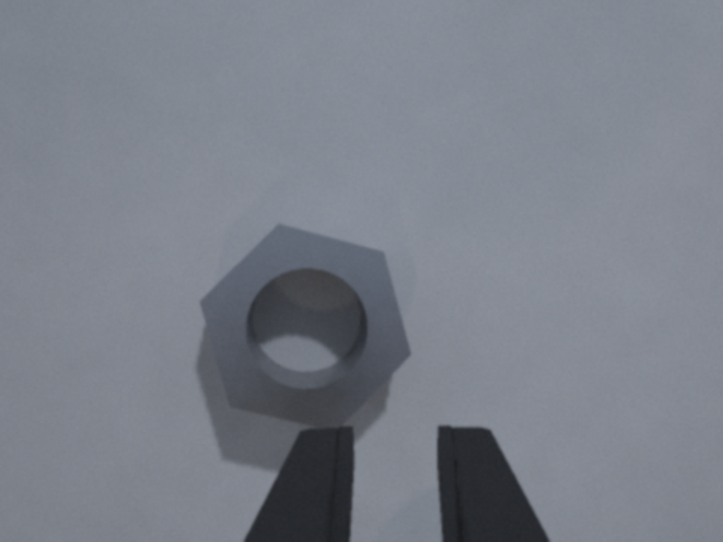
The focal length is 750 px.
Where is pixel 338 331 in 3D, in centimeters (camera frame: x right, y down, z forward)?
(-0.5, 1.4, 17.5)

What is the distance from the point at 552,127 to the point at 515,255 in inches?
1.25

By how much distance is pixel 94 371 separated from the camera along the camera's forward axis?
171mm

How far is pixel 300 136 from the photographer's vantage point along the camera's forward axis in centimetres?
17.2

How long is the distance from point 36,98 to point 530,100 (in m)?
0.11

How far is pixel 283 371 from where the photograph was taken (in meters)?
0.17

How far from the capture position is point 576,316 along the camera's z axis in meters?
0.18

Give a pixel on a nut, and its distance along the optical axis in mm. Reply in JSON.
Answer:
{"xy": [295, 387], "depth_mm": 154}

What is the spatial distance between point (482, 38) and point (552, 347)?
75 millimetres

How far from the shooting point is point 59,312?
0.17 meters

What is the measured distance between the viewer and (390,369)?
0.509ft

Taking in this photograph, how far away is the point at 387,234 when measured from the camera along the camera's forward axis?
0.573ft

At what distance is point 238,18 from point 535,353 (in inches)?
4.08

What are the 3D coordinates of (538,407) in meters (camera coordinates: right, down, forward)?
(0.043, 0.033, 0.179)

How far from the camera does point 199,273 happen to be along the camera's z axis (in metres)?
0.17
